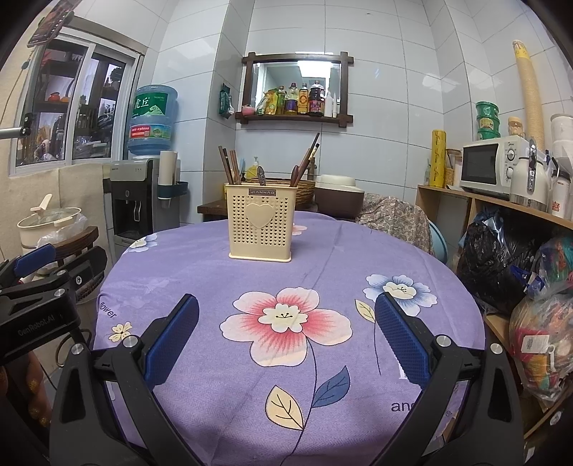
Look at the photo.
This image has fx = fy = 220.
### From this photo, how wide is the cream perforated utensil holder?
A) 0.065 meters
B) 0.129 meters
B) 0.129 meters

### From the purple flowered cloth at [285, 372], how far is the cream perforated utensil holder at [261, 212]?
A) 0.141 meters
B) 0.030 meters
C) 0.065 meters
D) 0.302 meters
D) 0.302 meters

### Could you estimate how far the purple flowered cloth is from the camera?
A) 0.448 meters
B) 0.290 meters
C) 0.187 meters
C) 0.187 meters

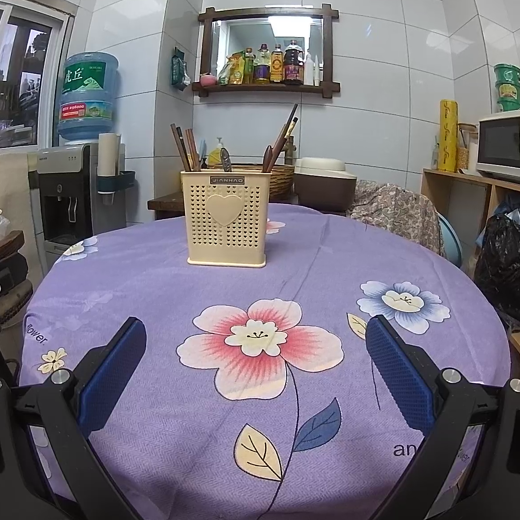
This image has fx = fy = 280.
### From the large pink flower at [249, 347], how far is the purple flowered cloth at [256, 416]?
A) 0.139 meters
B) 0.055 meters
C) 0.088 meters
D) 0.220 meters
C) 0.088 meters

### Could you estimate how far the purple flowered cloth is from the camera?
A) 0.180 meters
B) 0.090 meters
A) 0.180 meters

